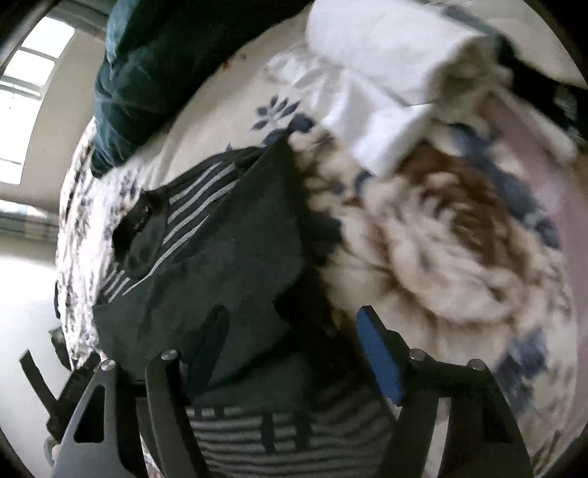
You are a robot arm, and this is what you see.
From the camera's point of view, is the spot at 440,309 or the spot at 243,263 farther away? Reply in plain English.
Looking at the spot at 243,263 and the spot at 440,309, the one further back is the spot at 243,263.
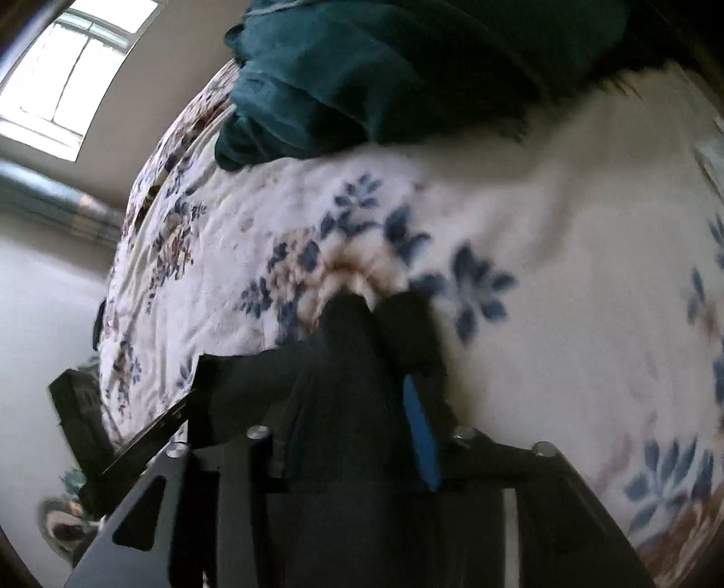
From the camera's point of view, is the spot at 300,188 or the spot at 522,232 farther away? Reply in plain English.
Looking at the spot at 522,232 and the spot at 300,188, the one further back is the spot at 300,188.
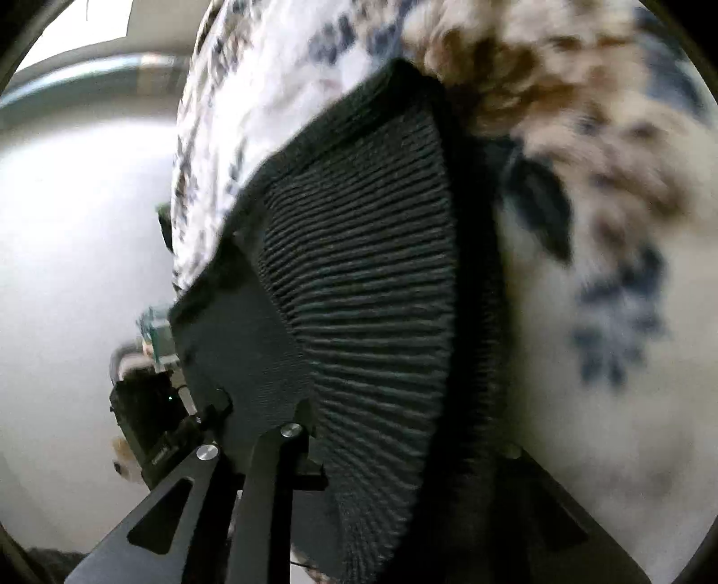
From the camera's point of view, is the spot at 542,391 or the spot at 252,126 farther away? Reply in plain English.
Looking at the spot at 252,126 and the spot at 542,391, the one further back is the spot at 252,126.
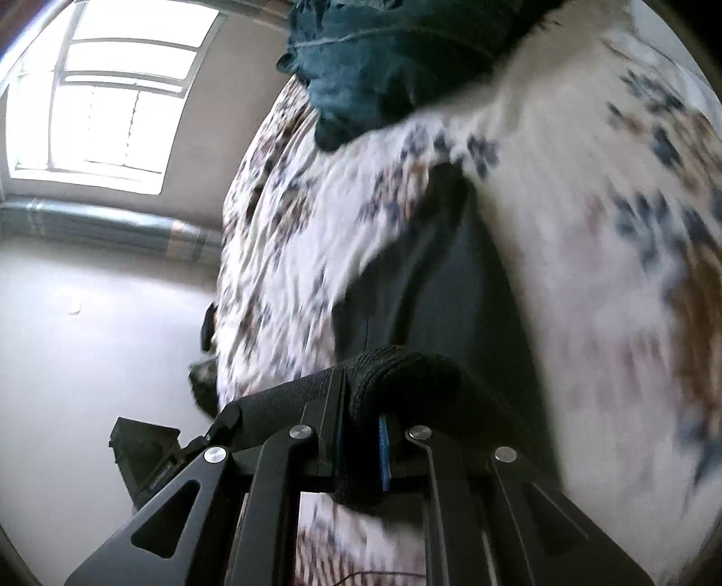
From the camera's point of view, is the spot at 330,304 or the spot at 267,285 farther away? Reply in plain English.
Looking at the spot at 267,285 and the spot at 330,304, the one further back is the spot at 267,285.
